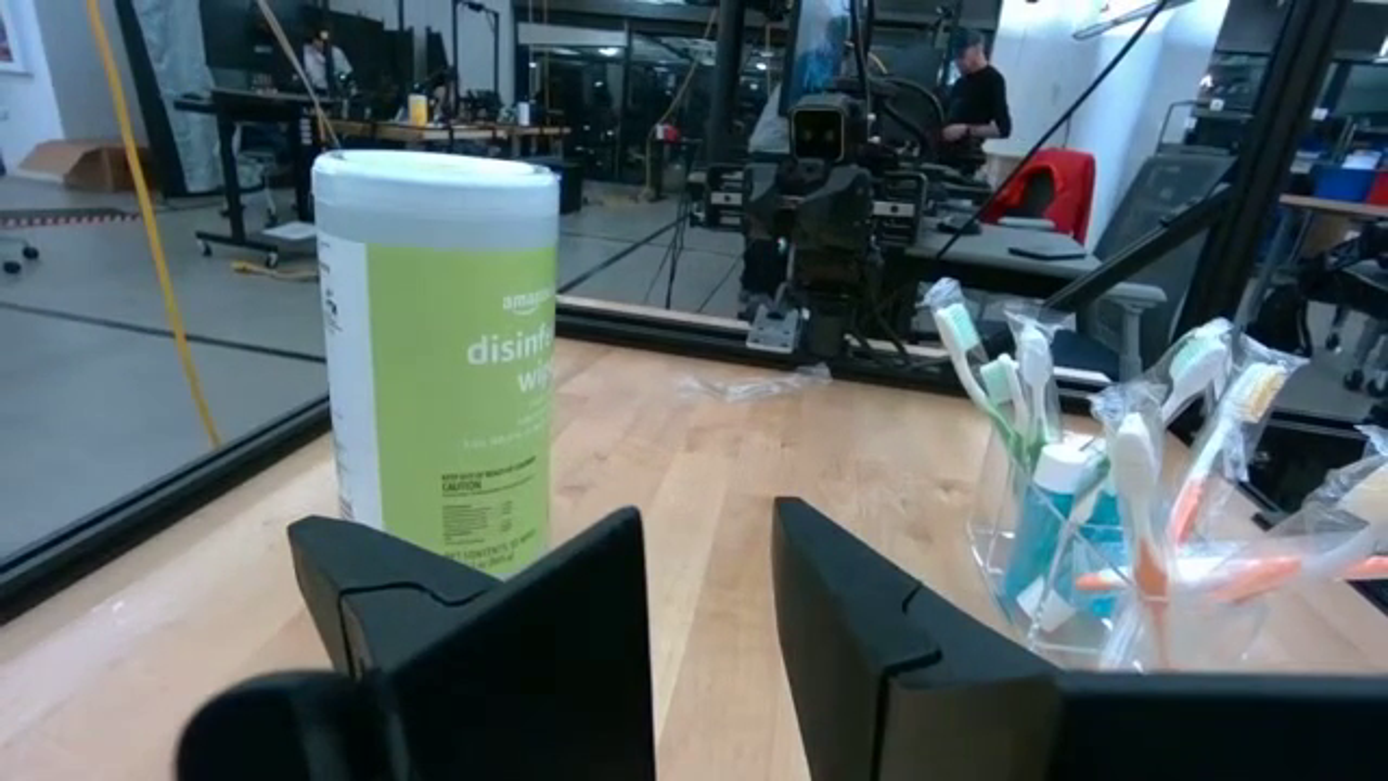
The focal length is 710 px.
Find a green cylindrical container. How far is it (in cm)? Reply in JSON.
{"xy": [437, 220], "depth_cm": 28.4}
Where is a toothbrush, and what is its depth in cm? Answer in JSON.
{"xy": [1254, 389], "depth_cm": 33.2}
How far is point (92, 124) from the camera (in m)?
5.03
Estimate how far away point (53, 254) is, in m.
4.23
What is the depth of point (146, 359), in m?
2.93
